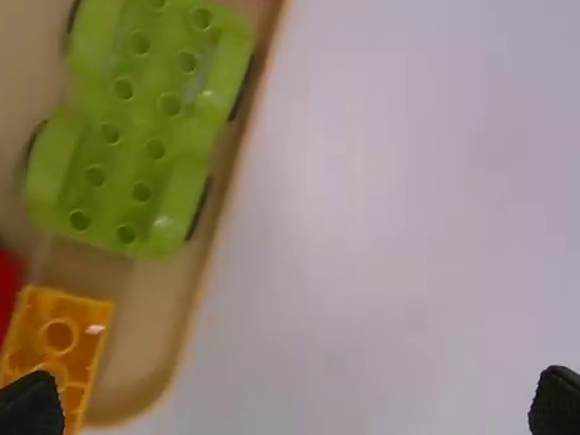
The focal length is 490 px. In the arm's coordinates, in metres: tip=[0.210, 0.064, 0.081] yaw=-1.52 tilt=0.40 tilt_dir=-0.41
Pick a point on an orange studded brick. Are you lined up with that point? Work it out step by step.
Orange studded brick: at (53, 346)
Spot straight below the gripper: (247, 271)
Gap right in the picture ~ -0.073 m
Gap up in the picture ~ -0.019 m
Picture right, in the arm's axes = (cos(yaw), sin(yaw)) = (cos(-1.52), sin(-1.52)) = (0.051, -0.999)
Picture up, in the arm's axes = (-sin(yaw), cos(yaw)) = (0.999, 0.051)
Move = gap right * picture right + gap up * picture up = -0.073 * (0.051, -0.999) + (-0.019) * (0.999, 0.051) = (-0.023, 0.072) m
Goal = tip + move = (0.210, 0.064) + (-0.023, 0.072) = (0.187, 0.136) m
Length of the move = sqrt((-0.023)**2 + 0.072**2) = 0.076 m
Lined up (within 0.02 m)? 0.076 >= 0.02, so no
